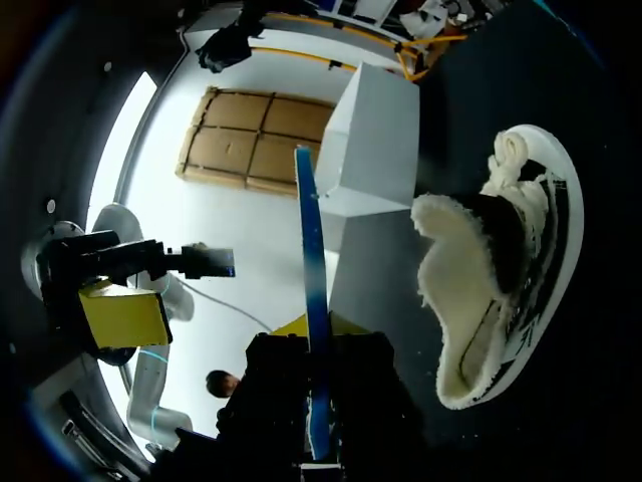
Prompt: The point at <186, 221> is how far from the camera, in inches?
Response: 53.9 inches

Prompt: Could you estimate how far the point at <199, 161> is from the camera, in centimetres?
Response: 128.9 centimetres

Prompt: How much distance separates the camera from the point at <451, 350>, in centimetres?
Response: 14.7 centimetres

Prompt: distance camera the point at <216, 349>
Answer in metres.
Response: 1.392 metres

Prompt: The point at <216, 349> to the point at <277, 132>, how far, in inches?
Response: 68.7 inches

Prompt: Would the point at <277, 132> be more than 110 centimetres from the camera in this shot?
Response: yes

